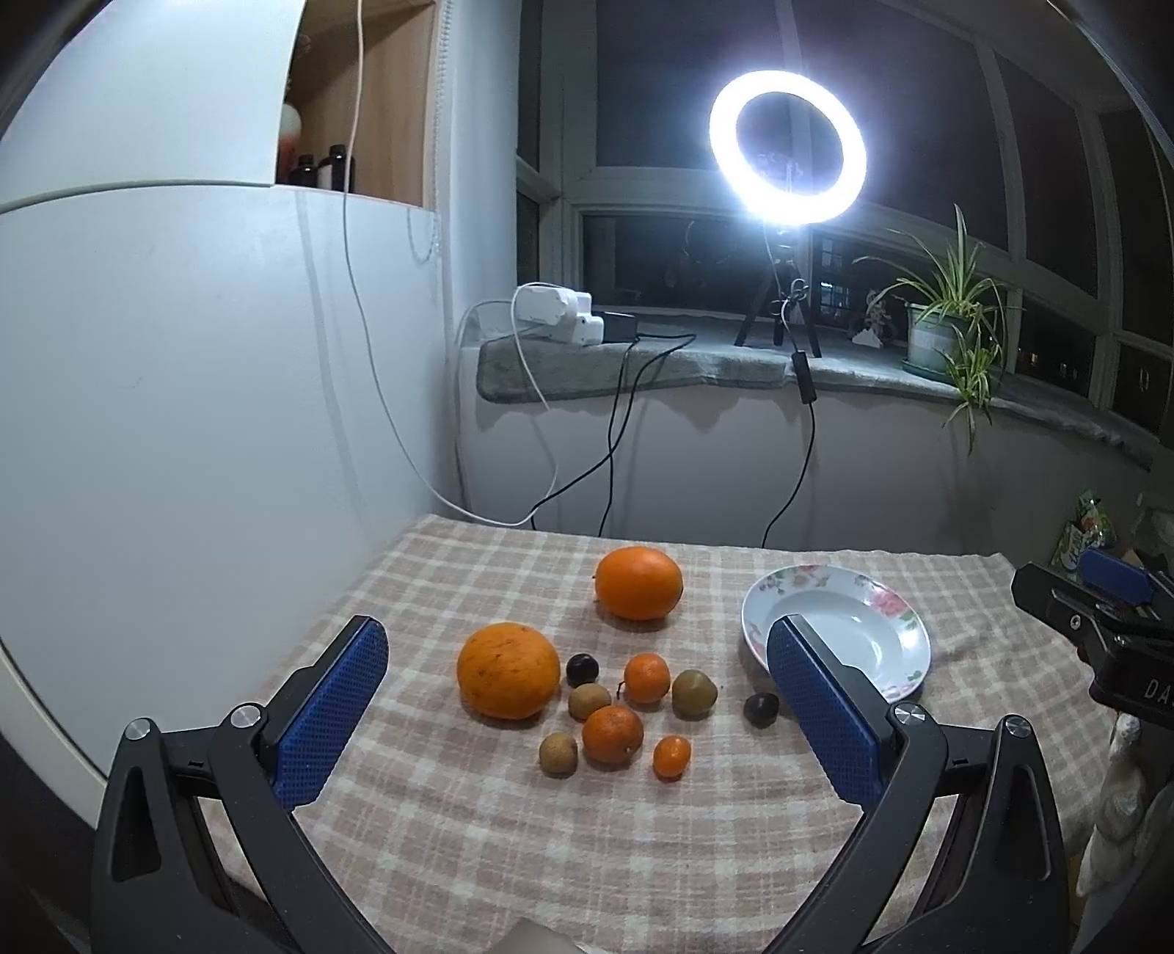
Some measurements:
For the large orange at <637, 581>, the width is 7.4cm.
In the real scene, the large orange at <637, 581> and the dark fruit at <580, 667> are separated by 8.6cm, point to point.
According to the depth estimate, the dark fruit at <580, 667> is 31.7cm from the camera.
